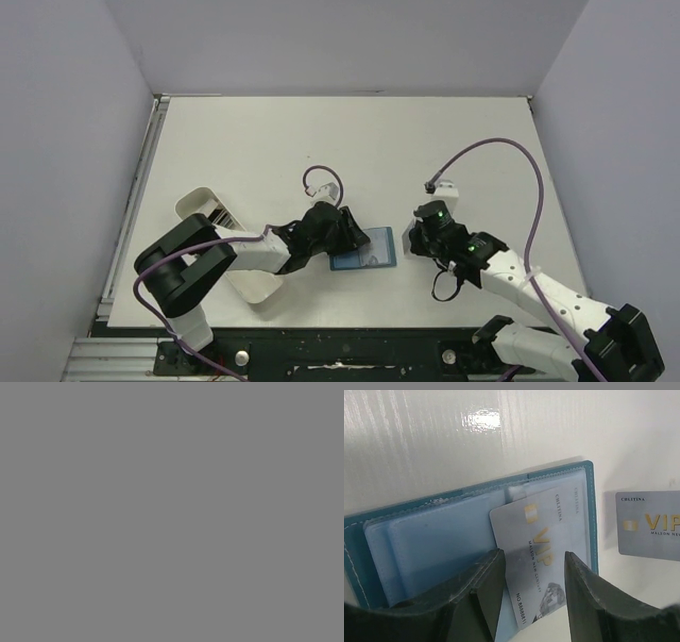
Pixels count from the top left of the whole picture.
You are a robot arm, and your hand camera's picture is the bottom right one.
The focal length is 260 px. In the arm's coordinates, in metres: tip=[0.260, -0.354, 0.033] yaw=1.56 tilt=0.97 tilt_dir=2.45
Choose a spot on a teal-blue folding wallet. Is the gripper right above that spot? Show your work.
Teal-blue folding wallet: pixel (365, 544)
Going straight down, the gripper lands at: (513, 547)
Error right in the picture: about -0.075 m
Error up in the picture: about 0.014 m
Picture right, in the arm's axes = (cos(yaw), sin(yaw)) = (cos(1.56), sin(1.56)) = (0.011, 1.000)
Picture up, in the arm's axes = (-sin(yaw), cos(yaw)) = (-1.000, 0.011)
Move = error right * picture right + error up * picture up = -0.075 * (0.011, 1.000) + 0.014 * (-1.000, 0.011) = (-0.015, -0.075) m
New position = tip + move = (0.260, -0.354) + (-0.015, -0.075) = (0.245, -0.429) m
Distance to move = sqrt((-0.015)^2 + (-0.075)^2) = 0.076 m
Lined up (within 0.02 m)? 0.076 >= 0.02, so no
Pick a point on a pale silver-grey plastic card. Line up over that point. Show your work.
Pale silver-grey plastic card: pixel (678, 526)
Going straight down, the gripper lands at: (513, 547)
Error right in the picture: about 0.105 m
Error up in the picture: about 0.008 m
Picture right, in the arm's axes = (cos(yaw), sin(yaw)) = (cos(1.56), sin(1.56)) = (0.011, 1.000)
Picture up, in the arm's axes = (-sin(yaw), cos(yaw)) = (-1.000, 0.011)
Move = error right * picture right + error up * picture up = 0.105 * (0.011, 1.000) + 0.008 * (-1.000, 0.011) = (-0.007, 0.105) m
New position = tip + move = (0.260, -0.354) + (-0.007, 0.105) = (0.253, -0.249) m
Distance to move = sqrt((-0.007)^2 + 0.105^2) = 0.105 m
Lined up already (within 0.02 m)? 0.105 >= 0.02, so no
